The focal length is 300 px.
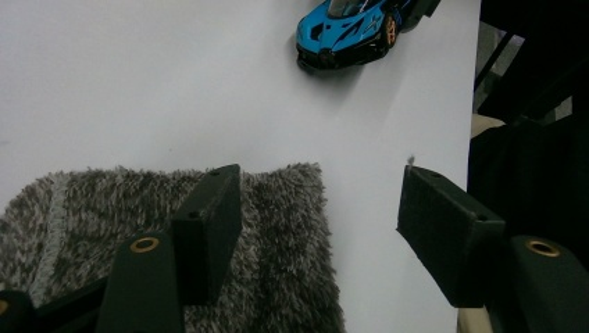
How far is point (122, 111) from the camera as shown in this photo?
178mm

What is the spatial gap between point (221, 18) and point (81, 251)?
19.0 centimetres

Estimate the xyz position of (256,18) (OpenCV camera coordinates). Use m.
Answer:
(-0.031, -0.119, 0.241)

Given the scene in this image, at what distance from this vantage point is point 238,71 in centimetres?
21.1

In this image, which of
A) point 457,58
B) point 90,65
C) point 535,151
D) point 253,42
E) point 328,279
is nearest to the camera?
point 328,279

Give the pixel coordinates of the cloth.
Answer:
(138,208)

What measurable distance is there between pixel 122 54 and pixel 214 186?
0.164 m

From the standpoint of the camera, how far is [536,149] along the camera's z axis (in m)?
0.316

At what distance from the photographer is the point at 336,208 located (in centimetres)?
17.8

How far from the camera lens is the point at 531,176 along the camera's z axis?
295 millimetres

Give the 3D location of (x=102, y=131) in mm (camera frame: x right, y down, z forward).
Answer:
(-109, -20, 170)

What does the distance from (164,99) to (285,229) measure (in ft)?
0.390

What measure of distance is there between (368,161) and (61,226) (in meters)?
0.164

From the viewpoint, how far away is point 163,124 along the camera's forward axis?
0.180 metres

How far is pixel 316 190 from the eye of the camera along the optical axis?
0.457 feet

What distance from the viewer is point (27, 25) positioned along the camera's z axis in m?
0.192

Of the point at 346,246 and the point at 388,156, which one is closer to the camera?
the point at 346,246

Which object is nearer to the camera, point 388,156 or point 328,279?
point 328,279
